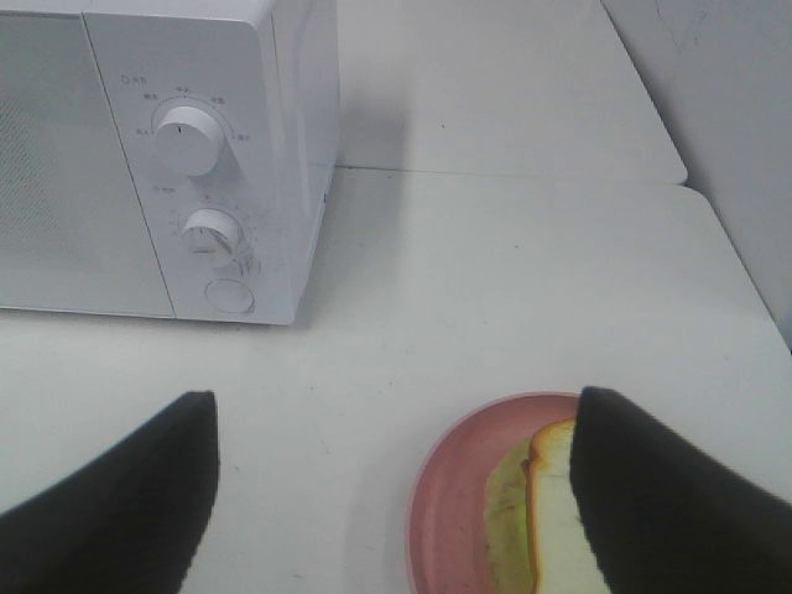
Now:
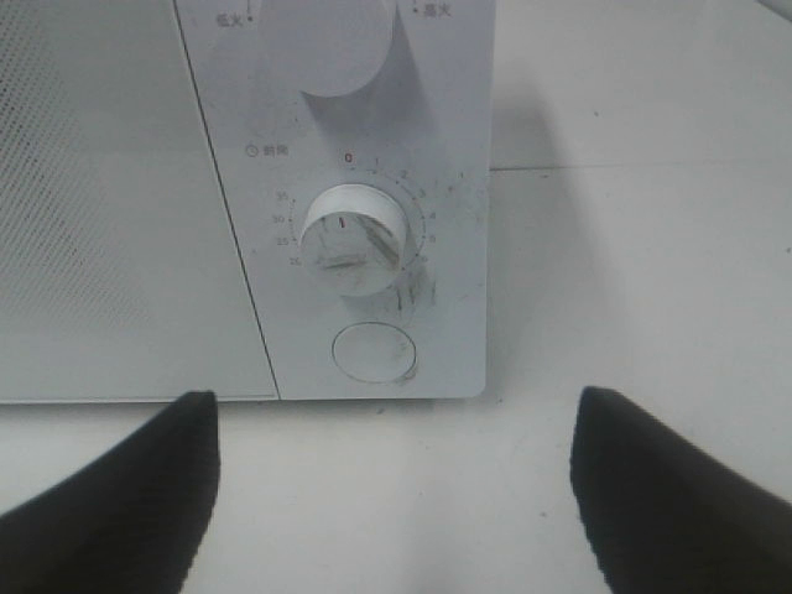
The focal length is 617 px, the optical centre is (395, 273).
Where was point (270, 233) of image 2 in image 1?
[167, 229]
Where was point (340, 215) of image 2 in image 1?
[200, 228]
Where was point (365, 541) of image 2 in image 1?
[215, 396]
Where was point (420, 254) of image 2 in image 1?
[249, 246]
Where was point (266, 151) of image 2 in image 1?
[164, 190]
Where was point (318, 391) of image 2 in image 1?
[198, 315]
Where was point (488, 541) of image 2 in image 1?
[281, 398]
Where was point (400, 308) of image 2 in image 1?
[242, 273]
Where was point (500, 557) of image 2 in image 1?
[285, 406]
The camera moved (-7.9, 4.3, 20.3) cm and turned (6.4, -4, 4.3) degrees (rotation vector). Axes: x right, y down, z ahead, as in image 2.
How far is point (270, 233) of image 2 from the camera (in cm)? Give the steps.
Same point in image 1: (167, 229)
Lens distortion: small
Without the rotation = (167, 229) rotated by (-6.4, 4, -4.3) degrees = (215, 313)
Disparity in y = 313 - 233 = 80 px
Pixels from centre = 313 - 273 = 40 px
Depth = (focal length · move down - pixels from centre · move ahead) / disparity = (617 · 4.3 - 40 · 20.3) / 80 = (2653.1 - 812) / 80 = 1841.1 / 80 = 23.0 cm
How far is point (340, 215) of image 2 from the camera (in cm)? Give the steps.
Same point in image 1: (200, 228)
Lens distortion: small
Without the rotation = (200, 228) rotated by (-6.4, 4, -4.3) degrees = (246, 310)
Disparity in y = 310 - 215 = 95 px
Pixels from centre = 310 - 273 = 37 px
Depth = (focal length · move down - pixels from centre · move ahead) / disparity = (617 · 4.3 - 37 · 20.3) / 95 = (2653.1 - 751.1) / 95 = 1902 / 95 = 20.0 cm
